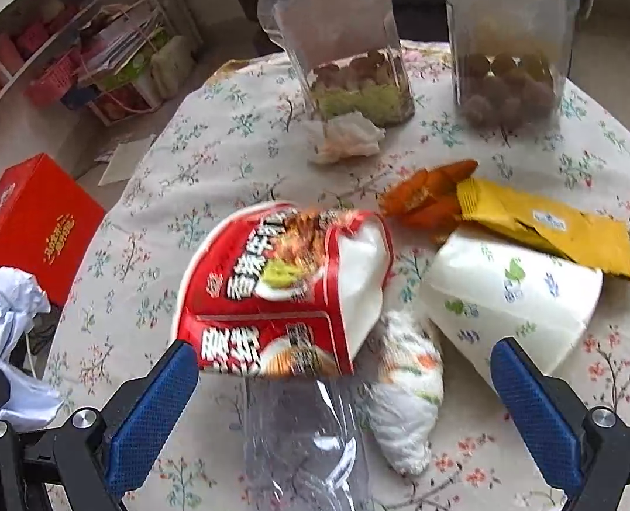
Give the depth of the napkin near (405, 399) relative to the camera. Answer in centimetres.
Its depth is about 16.3 centimetres.
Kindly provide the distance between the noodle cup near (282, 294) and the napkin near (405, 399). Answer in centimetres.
Roughly 7.9 centimetres in a straight line.
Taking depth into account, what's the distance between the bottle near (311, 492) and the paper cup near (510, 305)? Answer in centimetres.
About 15.1 centimetres apart.
